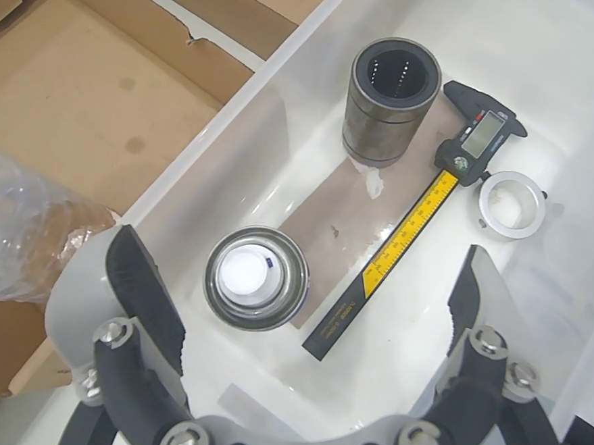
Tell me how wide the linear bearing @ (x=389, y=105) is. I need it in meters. Around 0.047 meters, I'd say.
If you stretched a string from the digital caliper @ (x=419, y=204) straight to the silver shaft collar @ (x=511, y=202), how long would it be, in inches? It's about 2.8 inches.
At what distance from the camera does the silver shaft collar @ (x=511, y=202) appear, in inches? About 9.2 inches from the camera.
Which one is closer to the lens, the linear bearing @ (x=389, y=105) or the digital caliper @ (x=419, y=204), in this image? The linear bearing, it seems.
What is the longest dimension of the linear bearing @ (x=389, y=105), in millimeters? Roughly 83 millimeters at its longest.
